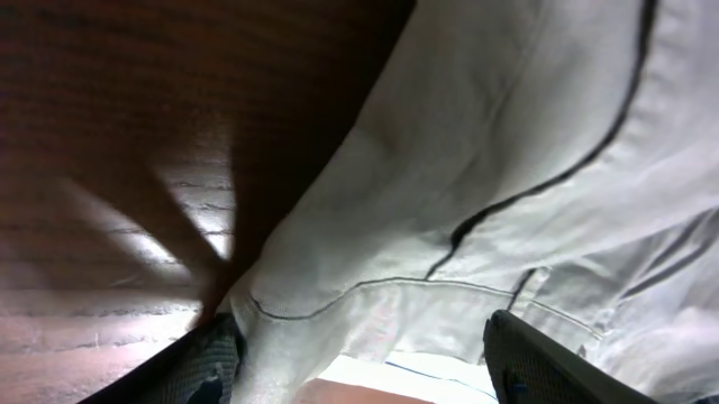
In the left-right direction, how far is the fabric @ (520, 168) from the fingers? right: 4.0 centimeters
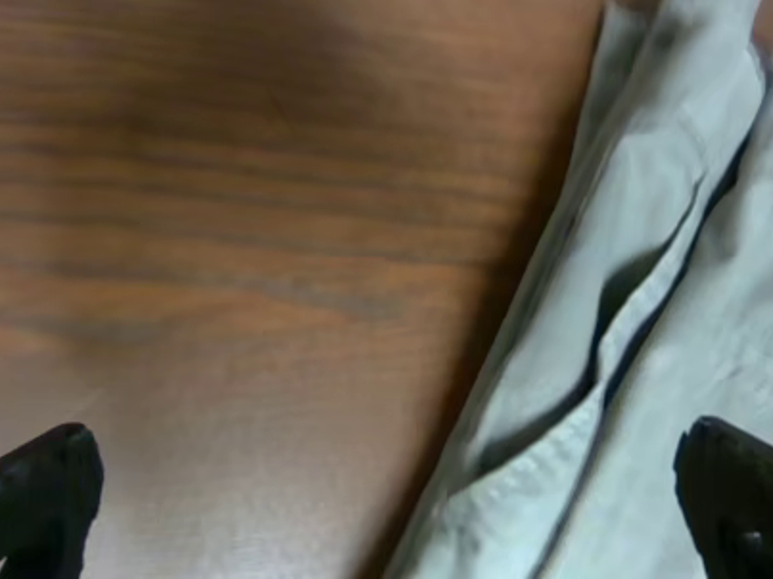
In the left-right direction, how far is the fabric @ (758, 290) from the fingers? right: 16.3 centimeters
